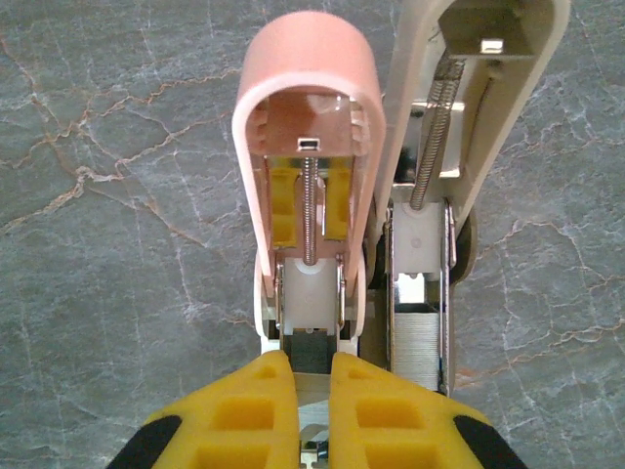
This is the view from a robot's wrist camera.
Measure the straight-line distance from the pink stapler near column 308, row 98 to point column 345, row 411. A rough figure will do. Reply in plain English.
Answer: Straight-line distance, the pink stapler near column 308, row 98 to point column 345, row 411: 5 cm.
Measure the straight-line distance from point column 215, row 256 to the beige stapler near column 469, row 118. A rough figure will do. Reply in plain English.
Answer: Straight-line distance, point column 215, row 256 to the beige stapler near column 469, row 118: 8 cm.
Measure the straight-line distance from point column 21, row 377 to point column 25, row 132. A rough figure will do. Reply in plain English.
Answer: Straight-line distance, point column 21, row 377 to point column 25, row 132: 8 cm.
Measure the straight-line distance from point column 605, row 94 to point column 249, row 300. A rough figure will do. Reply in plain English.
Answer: Straight-line distance, point column 605, row 94 to point column 249, row 300: 13 cm.
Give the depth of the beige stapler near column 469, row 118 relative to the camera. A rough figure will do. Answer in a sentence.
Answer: The distance between the camera and the beige stapler near column 469, row 118 comes out to 8 cm.
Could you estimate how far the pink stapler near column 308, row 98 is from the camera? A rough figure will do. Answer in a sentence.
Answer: The distance between the camera and the pink stapler near column 308, row 98 comes out to 7 cm.
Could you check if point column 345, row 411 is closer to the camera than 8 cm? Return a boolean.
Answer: true
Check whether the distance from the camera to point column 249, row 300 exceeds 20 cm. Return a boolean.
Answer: false
